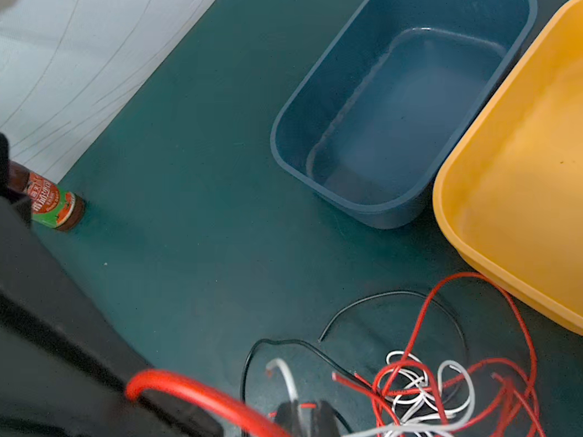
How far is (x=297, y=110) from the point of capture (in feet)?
1.236

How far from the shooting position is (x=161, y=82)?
1.978ft

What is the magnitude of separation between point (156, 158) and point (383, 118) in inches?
12.55

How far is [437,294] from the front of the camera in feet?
1.000

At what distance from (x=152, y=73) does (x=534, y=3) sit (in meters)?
0.549

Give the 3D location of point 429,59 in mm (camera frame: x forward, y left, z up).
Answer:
(396, -150, 162)

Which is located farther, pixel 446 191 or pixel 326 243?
pixel 326 243

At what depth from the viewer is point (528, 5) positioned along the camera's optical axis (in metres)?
0.303

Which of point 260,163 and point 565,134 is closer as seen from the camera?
point 565,134

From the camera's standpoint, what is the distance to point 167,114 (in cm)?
55.8

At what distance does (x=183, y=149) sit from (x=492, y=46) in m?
0.385

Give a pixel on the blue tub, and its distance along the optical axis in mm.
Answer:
[403, 91], 392 mm

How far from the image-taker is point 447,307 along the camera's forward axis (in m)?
0.298

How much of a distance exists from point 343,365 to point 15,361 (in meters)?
0.276

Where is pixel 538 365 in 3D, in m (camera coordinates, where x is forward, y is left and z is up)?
(0.259, -0.175, -0.097)

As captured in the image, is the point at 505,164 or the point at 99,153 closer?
the point at 505,164

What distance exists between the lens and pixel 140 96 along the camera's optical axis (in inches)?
23.87

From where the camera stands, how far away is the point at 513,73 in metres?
0.280
